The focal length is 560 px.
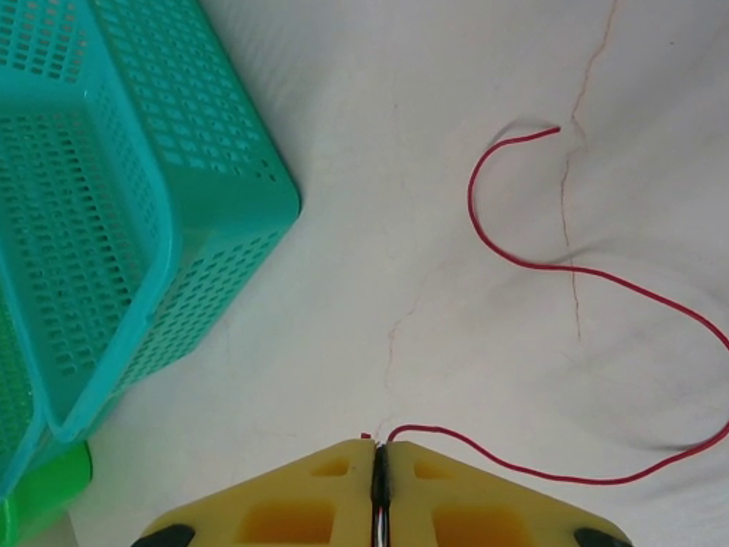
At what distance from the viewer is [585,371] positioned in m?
0.219

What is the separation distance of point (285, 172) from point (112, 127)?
25.8cm

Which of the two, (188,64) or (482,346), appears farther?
(188,64)

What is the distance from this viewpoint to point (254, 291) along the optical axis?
375mm

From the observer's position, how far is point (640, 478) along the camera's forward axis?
0.685 feet

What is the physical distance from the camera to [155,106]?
267mm

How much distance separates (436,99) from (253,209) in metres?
0.108

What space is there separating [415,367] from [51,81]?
0.439 m

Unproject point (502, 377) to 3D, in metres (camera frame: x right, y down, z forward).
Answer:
(0.062, 0.046, 0.247)

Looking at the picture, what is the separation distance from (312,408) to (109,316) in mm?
198

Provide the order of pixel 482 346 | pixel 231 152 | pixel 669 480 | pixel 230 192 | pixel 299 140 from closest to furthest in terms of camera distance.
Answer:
pixel 669 480 < pixel 482 346 < pixel 230 192 < pixel 231 152 < pixel 299 140

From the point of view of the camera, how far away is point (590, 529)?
0.063 metres

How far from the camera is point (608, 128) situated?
20.1cm

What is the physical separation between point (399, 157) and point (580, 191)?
0.093m

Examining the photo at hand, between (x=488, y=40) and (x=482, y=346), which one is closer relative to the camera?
(x=488, y=40)

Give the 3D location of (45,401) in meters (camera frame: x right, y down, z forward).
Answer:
(-0.223, 0.089, 0.390)

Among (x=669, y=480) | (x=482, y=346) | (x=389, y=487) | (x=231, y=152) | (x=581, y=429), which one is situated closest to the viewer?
(x=389, y=487)

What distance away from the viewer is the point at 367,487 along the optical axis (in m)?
0.073

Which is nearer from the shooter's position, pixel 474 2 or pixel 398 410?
pixel 474 2

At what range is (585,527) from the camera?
63mm

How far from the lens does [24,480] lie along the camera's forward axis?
1.938 feet

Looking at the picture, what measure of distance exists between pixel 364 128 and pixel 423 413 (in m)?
0.149

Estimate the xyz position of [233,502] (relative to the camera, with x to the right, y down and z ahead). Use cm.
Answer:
(-1.6, 2.9, 6.9)
